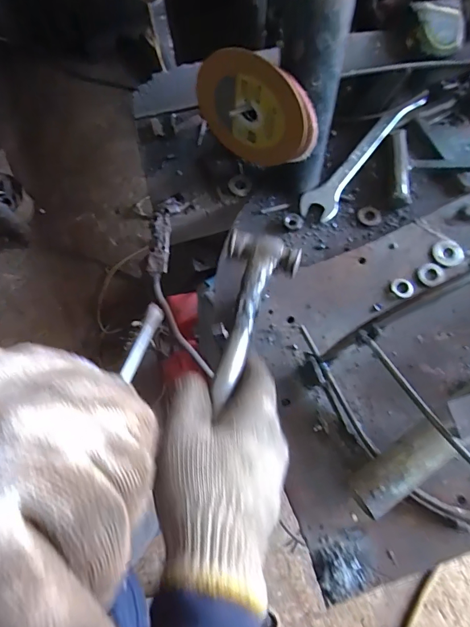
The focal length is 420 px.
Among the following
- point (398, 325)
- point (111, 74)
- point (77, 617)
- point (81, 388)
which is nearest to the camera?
point (77, 617)

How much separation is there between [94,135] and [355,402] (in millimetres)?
1570

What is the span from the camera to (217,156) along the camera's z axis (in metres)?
0.509

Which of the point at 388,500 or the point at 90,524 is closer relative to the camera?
the point at 90,524

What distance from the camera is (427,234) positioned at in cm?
43.2

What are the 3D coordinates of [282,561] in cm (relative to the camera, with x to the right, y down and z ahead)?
(12.2, 63.6, 106.8)

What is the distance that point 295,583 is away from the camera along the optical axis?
1.053m

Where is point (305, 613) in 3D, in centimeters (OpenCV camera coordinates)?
(17.5, 74.5, 103.3)

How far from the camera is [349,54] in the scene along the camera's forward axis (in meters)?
0.470

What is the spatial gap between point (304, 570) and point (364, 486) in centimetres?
93.2

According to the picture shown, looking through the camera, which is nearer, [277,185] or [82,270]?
[277,185]

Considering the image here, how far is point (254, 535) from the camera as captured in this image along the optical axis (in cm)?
23.7

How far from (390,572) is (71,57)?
1.763m

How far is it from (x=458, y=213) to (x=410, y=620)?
104.9 centimetres

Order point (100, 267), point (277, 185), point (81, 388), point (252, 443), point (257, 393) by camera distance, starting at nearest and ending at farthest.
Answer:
point (81, 388) → point (252, 443) → point (257, 393) → point (277, 185) → point (100, 267)

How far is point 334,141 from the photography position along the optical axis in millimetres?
506

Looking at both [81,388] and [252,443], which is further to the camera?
[252,443]

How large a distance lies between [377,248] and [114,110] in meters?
1.465

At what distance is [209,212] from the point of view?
0.485m

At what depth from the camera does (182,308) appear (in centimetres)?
96.1

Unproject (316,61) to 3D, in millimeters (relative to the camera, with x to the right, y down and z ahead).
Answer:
(60, -188, 314)

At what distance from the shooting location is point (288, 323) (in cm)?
40.5

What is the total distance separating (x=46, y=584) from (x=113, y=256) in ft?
4.209
